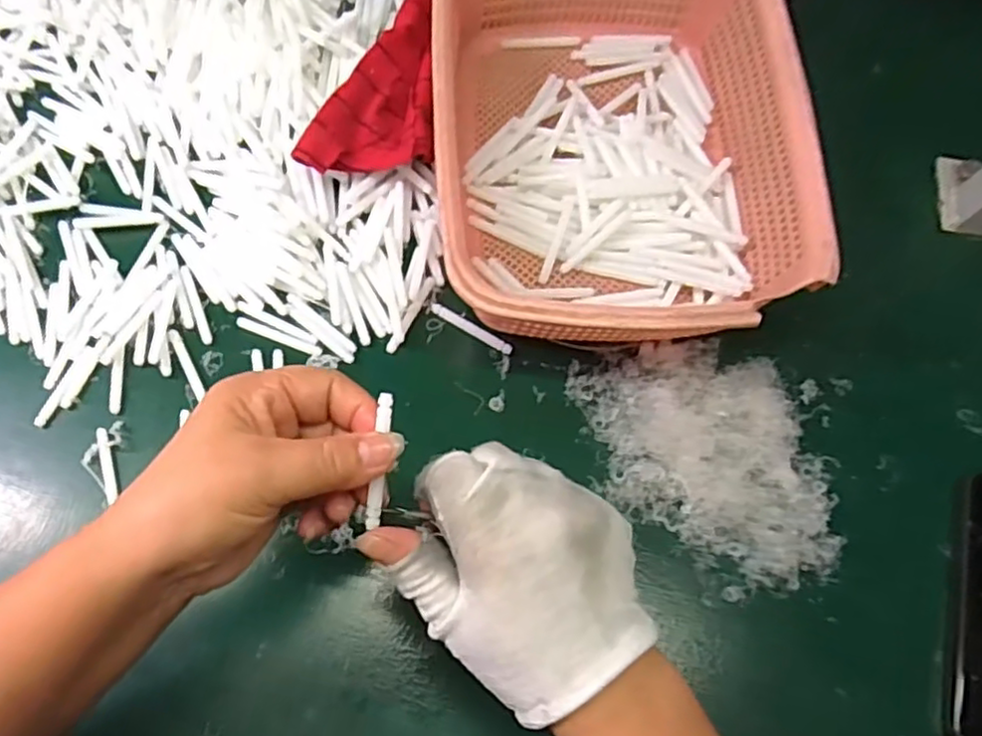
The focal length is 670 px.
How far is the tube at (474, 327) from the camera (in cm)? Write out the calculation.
Edge pixels: (430, 305), (512, 352)
Physical size ≈ 6.1 cm
Apparent size = sqrt((512 - 430)^2 + (352 - 305)^2) = 95 px
Distance from the camera = focal length * physical size / apparent size = 670 * 6.1 / 95 = 43.0 cm
